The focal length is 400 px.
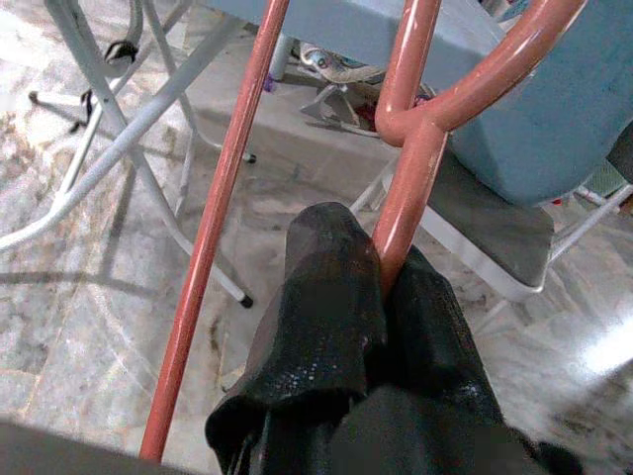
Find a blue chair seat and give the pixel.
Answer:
[554, 130]

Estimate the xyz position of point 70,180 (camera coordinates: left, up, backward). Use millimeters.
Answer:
(506, 106, -834)

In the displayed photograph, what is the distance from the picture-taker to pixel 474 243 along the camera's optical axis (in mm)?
688

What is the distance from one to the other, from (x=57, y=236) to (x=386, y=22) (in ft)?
2.90

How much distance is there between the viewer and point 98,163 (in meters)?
0.65

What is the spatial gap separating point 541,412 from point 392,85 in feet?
3.79

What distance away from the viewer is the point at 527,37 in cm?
6.0

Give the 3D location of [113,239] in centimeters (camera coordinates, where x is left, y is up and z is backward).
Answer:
(46.9, -2.0, -93.8)

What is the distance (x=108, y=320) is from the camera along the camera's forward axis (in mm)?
826

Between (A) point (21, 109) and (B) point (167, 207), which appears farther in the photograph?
(A) point (21, 109)

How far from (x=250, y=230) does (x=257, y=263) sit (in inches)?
4.23

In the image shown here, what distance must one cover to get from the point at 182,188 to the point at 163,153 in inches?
5.94

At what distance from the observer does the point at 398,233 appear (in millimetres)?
71

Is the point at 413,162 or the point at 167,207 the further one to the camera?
the point at 167,207

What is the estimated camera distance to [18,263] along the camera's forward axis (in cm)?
84.1

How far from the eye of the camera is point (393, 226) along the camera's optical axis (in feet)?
0.23

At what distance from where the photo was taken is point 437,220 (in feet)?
2.35

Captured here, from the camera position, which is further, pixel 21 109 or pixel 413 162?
pixel 21 109
